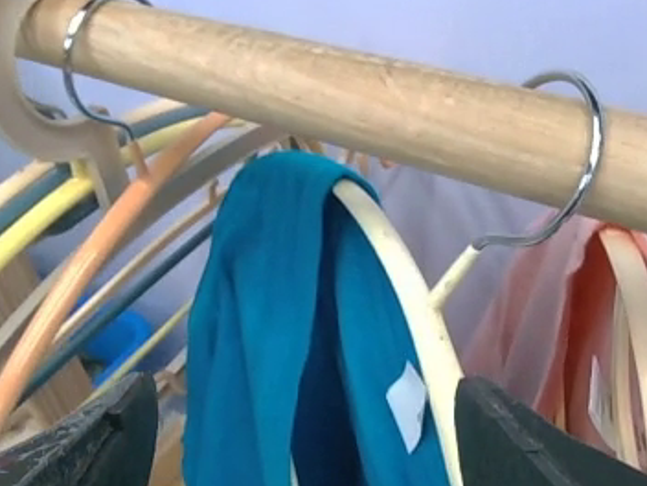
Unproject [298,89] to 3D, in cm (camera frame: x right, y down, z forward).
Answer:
(-0.7, -4.4, 20.9)

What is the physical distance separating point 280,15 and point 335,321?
28.3 centimetres

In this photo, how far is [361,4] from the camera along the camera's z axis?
474 millimetres

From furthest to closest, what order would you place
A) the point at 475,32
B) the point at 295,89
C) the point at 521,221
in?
the point at 521,221 → the point at 475,32 → the point at 295,89

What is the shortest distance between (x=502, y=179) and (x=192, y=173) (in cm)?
18.3

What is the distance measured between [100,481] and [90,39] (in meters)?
0.17

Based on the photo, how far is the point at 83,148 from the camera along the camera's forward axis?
292mm

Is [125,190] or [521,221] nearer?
[125,190]

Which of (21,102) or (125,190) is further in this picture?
(125,190)

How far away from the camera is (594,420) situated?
0.793 ft

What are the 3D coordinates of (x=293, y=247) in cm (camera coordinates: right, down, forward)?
(-1.3, 0.2, 30.6)

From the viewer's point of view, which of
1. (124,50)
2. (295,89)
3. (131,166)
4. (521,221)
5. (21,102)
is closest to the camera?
(295,89)

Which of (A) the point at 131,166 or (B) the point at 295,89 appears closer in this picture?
(B) the point at 295,89

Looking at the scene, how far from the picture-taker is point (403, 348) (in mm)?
263

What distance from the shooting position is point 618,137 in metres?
0.17

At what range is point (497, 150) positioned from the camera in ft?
0.60

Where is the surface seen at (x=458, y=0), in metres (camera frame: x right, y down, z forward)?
(0.082, -0.145, 0.442)

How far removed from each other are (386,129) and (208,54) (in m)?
0.06

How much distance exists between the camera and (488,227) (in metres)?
0.52

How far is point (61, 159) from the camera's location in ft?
0.94

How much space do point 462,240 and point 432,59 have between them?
137 mm

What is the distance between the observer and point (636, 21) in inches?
15.82

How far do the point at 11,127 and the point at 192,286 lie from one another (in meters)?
0.51
